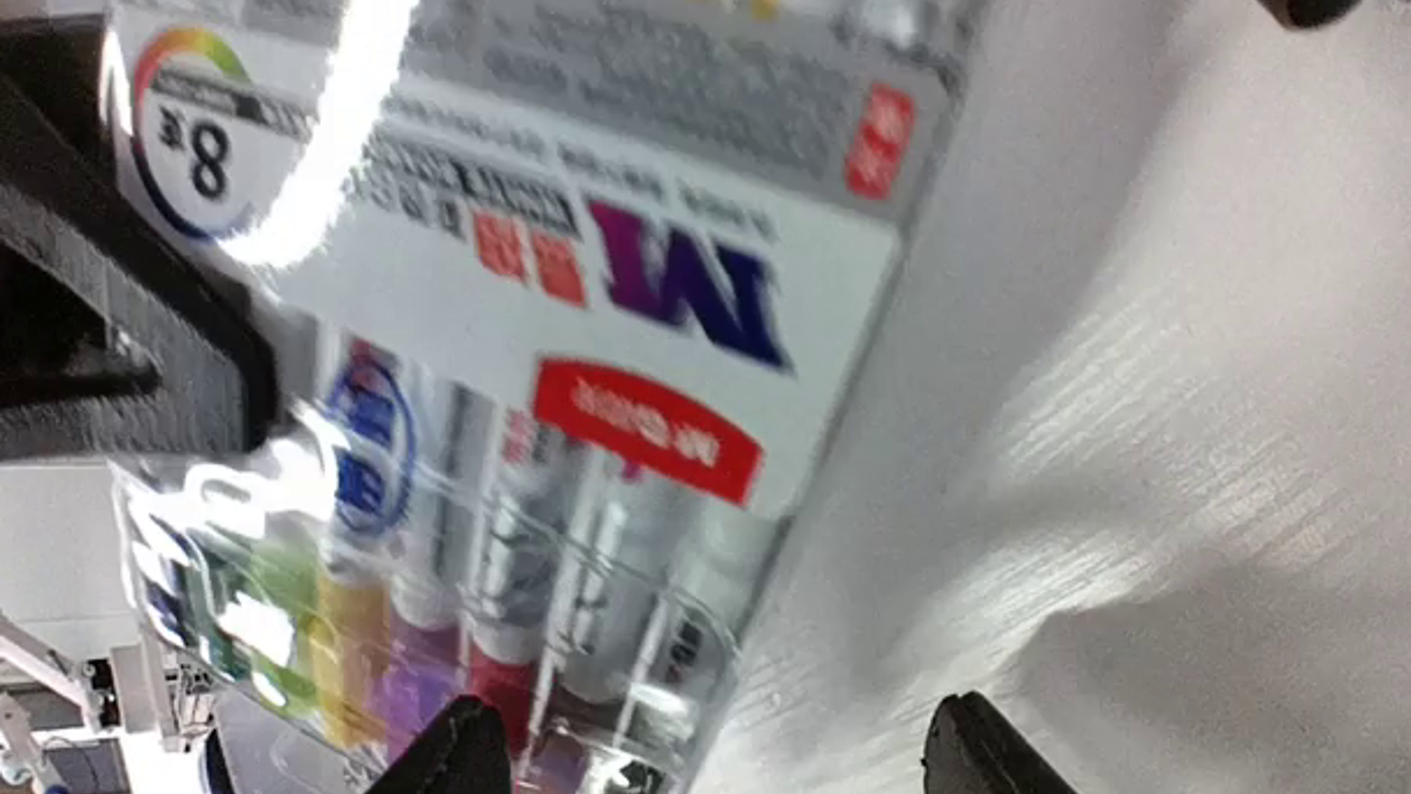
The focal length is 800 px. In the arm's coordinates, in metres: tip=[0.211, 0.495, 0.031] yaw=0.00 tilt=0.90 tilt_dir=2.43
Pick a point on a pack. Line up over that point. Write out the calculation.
Pack: at (534, 261)
Where the gripper would land: (882, 666)
Offset right in the image ≈ 0.005 m, ignoring height (the point only appears left of the landing spot because of the viewpoint)
Offset up in the image ≈ 0.056 m
Image right, in the arm's axes = (cos(yaw), sin(yaw)) = (cos(0.00), sin(0.00)) = (1.000, 0.000)
Image up, in the arm's axes = (-sin(yaw), cos(yaw)) = (0.000, 1.000)
Move = offset right × image right + offset up × image up = 0.005 × (1.000, 0.000) + 0.056 × (0.000, 1.000) = (0.005, 0.056) m
Goal = tip + move = (0.211, 0.495) + (0.005, 0.056) = (0.216, 0.551) m
Distance to move = √(0.005² + 0.056²) = 0.056 m
Lined up before moving (within 0.02 m)? 0.056 ≥ 0.02, so no
